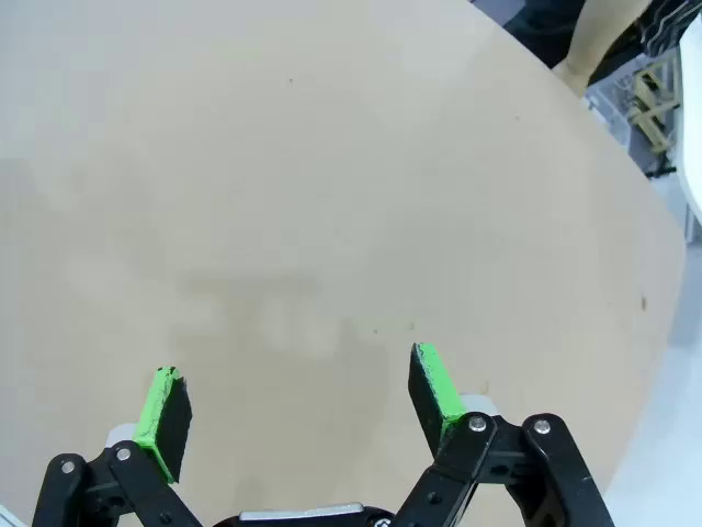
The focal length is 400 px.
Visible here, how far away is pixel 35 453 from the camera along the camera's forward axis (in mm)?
208

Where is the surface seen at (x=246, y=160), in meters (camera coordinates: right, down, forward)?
(-0.075, -0.078, 0.267)

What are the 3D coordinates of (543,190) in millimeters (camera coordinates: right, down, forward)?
(169, -71, 317)

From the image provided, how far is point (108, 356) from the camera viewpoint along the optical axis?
0.762 feet

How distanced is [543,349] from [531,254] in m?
0.081

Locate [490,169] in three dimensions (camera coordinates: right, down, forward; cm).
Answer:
(11.5, -8.4, 30.8)

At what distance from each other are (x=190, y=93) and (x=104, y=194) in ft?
0.324

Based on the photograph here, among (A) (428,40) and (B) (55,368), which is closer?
(B) (55,368)

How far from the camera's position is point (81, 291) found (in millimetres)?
232

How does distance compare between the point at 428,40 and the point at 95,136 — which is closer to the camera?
the point at 95,136

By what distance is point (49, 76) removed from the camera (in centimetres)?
23.8

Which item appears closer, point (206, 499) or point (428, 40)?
point (206, 499)

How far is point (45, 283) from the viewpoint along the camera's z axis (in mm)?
226

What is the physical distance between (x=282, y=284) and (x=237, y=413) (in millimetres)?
93

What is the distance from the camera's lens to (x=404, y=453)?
0.881 ft

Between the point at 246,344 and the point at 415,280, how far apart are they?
4.97 inches

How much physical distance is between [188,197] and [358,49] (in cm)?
18.3

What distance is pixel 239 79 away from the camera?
10.74 inches

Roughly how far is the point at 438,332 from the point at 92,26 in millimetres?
395

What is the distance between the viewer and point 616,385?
316 mm

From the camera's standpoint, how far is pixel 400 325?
278 millimetres
